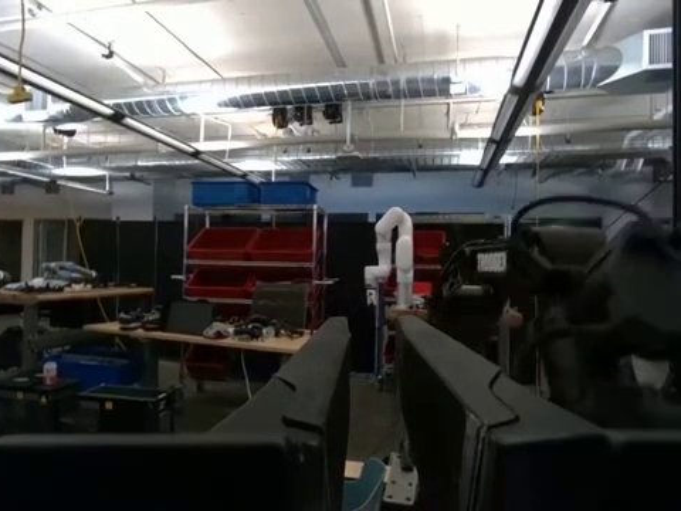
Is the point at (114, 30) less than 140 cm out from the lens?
no
